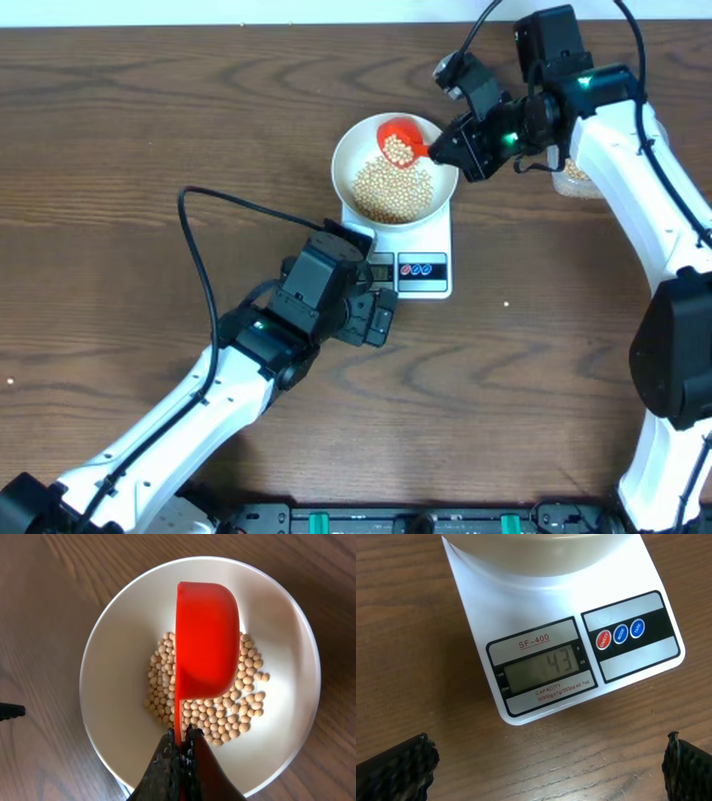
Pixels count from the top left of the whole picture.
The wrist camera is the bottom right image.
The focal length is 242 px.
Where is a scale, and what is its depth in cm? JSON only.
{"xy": [535, 608], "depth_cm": 17.2}
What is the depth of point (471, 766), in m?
0.172
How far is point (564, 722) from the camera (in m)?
0.184
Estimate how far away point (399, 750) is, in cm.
7.7
